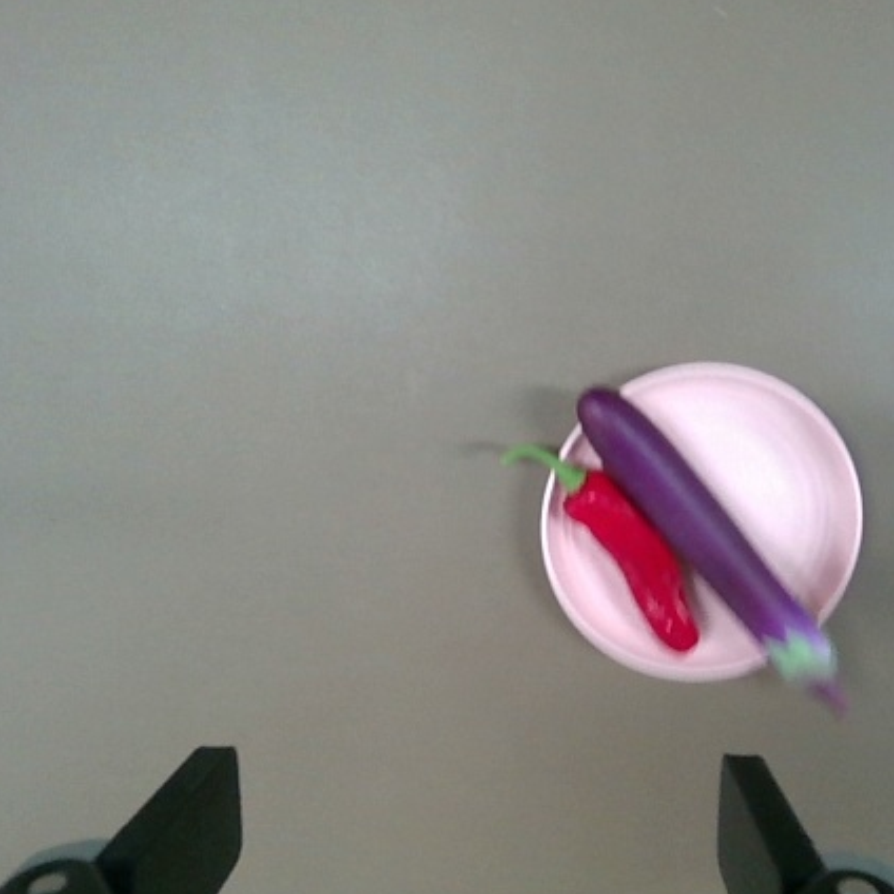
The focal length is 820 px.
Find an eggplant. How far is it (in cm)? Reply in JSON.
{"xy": [639, 458], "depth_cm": 47.4}
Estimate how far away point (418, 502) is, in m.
0.539
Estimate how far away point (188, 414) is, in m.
0.531
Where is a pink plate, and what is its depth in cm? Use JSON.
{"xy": [758, 441], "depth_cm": 51.6}
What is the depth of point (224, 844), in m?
0.144
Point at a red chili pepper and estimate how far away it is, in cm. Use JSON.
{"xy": [597, 504], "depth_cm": 49.6}
